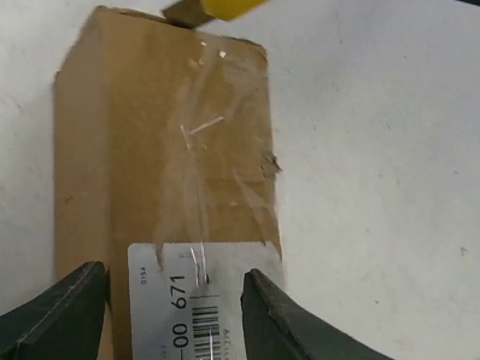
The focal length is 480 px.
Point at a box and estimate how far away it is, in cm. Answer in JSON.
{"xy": [164, 162], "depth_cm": 16.6}
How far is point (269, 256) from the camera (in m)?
0.182
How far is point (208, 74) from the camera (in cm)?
17.7
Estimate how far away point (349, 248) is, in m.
0.302
